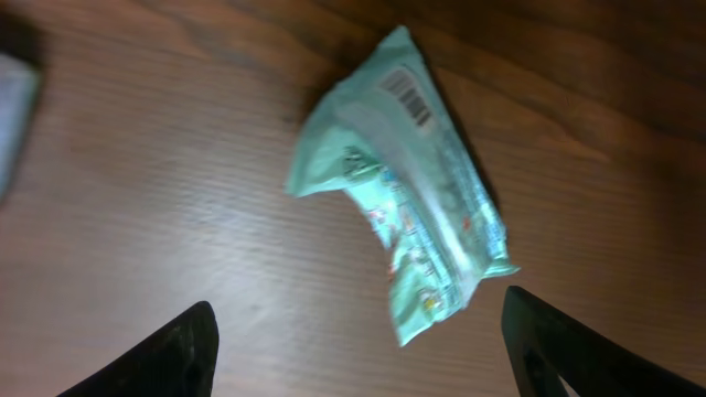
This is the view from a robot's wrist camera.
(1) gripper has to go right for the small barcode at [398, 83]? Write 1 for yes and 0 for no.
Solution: 1
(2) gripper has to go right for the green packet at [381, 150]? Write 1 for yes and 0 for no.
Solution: 1
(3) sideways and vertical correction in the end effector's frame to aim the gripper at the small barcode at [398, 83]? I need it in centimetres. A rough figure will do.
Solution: 2 cm right, 5 cm up
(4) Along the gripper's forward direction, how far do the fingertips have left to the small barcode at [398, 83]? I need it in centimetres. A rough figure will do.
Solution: 7 cm
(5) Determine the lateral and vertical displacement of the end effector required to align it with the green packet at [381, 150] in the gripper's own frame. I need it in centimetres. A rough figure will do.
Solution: 1 cm right, 3 cm up
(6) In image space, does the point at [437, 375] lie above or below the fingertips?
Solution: below
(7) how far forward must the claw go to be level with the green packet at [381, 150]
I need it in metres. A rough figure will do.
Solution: 0.05 m
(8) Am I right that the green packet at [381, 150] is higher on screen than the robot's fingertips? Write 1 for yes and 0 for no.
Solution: 1
